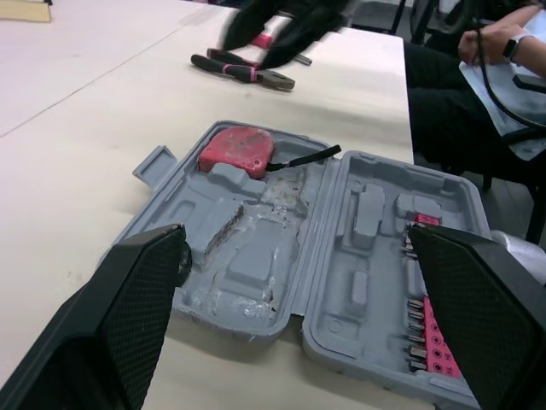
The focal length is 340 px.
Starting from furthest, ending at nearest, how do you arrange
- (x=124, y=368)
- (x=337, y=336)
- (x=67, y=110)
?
(x=67, y=110) → (x=337, y=336) → (x=124, y=368)

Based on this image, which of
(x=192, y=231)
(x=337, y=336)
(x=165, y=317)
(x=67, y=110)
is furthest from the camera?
(x=67, y=110)

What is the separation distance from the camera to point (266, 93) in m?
0.436

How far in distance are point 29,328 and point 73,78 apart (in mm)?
340

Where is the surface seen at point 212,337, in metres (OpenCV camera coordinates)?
(-0.035, 0.076, 0.193)

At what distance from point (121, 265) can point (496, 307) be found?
0.075m

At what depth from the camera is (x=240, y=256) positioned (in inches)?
8.99

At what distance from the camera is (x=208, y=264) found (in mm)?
221

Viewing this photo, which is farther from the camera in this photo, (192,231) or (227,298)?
(192,231)

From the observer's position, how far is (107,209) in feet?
0.847

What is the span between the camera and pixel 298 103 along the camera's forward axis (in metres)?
0.422

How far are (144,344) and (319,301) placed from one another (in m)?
0.140

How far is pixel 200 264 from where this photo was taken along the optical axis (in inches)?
8.64

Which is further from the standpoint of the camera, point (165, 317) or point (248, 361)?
point (248, 361)

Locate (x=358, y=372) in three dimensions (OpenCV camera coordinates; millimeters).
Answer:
(45, 85, 171)

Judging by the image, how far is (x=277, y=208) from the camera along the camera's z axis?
0.877 ft

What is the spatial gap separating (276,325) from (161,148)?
0.162 m

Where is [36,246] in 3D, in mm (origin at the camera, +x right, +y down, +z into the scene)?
(-162, 27, 228)

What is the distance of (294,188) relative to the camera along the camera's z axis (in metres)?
0.288

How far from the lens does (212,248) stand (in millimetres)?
230

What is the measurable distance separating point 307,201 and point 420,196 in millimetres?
96

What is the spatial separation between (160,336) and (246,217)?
0.577ft

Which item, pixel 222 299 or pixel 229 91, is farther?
pixel 229 91
